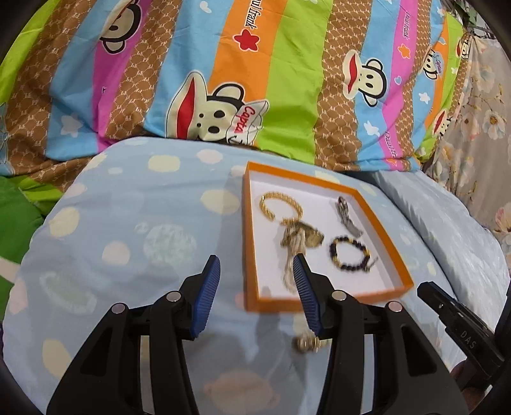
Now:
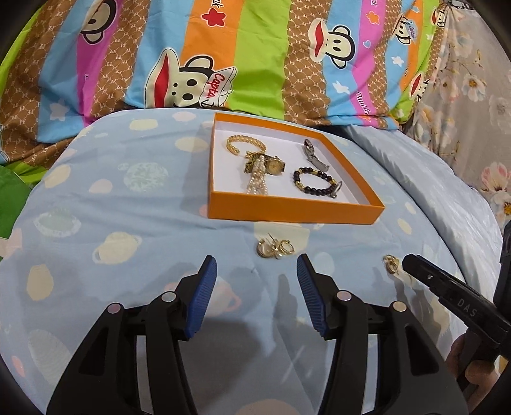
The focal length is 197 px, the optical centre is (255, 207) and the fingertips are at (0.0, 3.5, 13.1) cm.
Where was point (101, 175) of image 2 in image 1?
[116, 235]
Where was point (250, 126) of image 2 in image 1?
[285, 179]
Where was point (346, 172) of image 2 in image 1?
[379, 239]
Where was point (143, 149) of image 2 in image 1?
[165, 204]
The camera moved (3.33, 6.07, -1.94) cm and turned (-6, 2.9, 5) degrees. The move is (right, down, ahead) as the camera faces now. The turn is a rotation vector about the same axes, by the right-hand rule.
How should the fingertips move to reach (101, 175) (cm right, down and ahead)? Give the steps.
In image 1: (116, 235)
Lens distortion: too large to triangulate
Estimated depth ≈ 17.3 cm
Right of the camera ≈ -17.7 cm
Down from the camera ≈ -3.7 cm
From the fingertips = (right, down, depth) − fingertips = (-17.7, -3.7, 17.3) − (0.0, 3.5, 13.1) = (-17.7, -7.2, 4.2) cm
Between the fingers? no
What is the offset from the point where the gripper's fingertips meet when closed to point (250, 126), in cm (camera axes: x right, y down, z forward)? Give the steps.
In image 1: (285, 179)
Lens distortion: too large to triangulate
Estimated depth ≈ 31.7 cm
Right of the camera ≈ -0.8 cm
Down from the camera ≈ -13.8 cm
From the fingertips = (right, down, depth) − fingertips = (-0.8, -13.8, 31.7) − (0.0, 3.5, 13.1) = (-0.8, -17.3, 18.6) cm
Between the fingers? no
